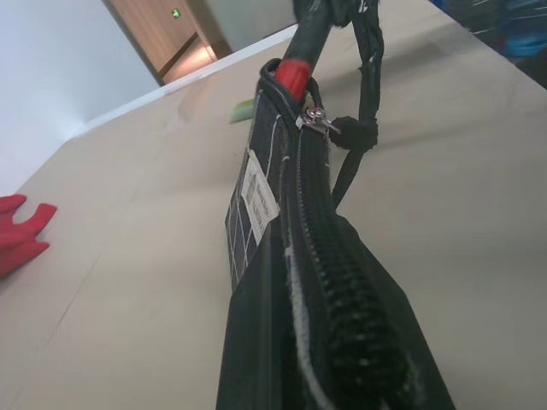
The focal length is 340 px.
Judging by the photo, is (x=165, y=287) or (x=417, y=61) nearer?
(x=165, y=287)

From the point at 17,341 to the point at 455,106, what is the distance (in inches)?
16.46

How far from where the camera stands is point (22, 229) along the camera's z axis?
0.427 metres

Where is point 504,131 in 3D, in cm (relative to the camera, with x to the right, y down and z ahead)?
(15.1, -4.6, 21.8)

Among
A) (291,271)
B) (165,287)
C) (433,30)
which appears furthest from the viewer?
(433,30)

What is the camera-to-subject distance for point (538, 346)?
0.420 ft

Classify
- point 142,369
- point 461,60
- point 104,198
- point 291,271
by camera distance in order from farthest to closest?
1. point 104,198
2. point 461,60
3. point 142,369
4. point 291,271

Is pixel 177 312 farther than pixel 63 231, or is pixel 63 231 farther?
pixel 63 231

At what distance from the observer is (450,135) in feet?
0.781

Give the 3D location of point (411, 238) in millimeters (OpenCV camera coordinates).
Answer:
(78, 21, 189)

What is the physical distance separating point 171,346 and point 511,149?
0.799 ft

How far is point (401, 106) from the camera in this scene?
293 mm

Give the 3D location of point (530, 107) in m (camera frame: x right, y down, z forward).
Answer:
(0.173, -0.064, 0.225)

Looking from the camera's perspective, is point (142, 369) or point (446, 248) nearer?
point (446, 248)

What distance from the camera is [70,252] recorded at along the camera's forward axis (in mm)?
378

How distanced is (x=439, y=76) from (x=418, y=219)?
175 mm

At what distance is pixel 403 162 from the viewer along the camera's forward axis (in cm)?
23.7

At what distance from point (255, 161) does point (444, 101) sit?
7.80 inches

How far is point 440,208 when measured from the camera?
196 mm

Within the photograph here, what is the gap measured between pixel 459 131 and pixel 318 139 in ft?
0.609

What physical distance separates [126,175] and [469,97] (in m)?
0.425

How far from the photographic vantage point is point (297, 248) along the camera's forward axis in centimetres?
6.9

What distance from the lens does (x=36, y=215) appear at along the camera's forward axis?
490 mm
